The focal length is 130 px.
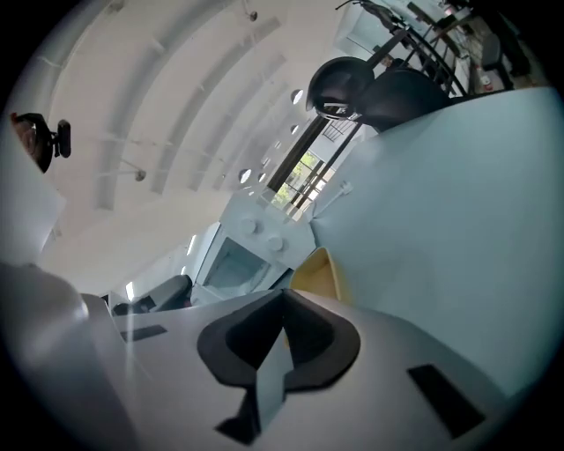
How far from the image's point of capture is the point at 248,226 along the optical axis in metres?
0.30

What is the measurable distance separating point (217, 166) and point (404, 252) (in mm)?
5388

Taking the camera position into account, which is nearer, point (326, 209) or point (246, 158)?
point (326, 209)

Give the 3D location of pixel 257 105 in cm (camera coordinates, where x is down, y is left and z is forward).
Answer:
(-418.5, 90.8, 361.7)

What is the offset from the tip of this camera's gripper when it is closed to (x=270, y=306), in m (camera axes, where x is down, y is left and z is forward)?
(0.006, 0.003, -0.018)

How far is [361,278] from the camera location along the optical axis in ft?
0.57

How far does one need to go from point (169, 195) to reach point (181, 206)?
0.51 meters

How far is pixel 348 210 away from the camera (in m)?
0.32

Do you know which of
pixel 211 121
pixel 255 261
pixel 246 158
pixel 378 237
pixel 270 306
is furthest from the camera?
pixel 246 158

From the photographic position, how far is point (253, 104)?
3.46 m

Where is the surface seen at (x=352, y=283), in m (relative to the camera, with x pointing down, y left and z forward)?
(0.088, -0.105, 0.184)

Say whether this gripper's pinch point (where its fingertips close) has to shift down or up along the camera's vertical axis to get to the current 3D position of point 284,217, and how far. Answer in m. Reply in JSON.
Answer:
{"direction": "up", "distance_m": 0.077}

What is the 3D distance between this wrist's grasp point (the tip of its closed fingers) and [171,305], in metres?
0.16

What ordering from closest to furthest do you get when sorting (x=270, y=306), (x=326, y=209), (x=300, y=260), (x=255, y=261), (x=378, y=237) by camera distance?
(x=270, y=306) → (x=378, y=237) → (x=300, y=260) → (x=326, y=209) → (x=255, y=261)

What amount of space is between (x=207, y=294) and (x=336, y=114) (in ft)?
2.65

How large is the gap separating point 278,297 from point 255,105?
5482 millimetres

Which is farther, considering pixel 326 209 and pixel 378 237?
pixel 326 209

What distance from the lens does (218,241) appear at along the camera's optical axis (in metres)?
0.37

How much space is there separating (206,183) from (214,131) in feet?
6.30

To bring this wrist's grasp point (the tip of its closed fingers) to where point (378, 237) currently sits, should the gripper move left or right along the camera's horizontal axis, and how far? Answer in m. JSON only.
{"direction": "right", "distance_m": 0.161}

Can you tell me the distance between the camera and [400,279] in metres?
0.12

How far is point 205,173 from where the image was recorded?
404.7 cm

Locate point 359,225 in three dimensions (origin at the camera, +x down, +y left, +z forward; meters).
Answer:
(-0.002, -0.156, 0.251)

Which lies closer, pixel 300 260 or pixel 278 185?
pixel 300 260

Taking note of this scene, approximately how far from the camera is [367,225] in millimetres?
232

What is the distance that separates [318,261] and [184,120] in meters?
3.99

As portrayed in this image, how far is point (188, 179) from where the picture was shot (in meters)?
3.54
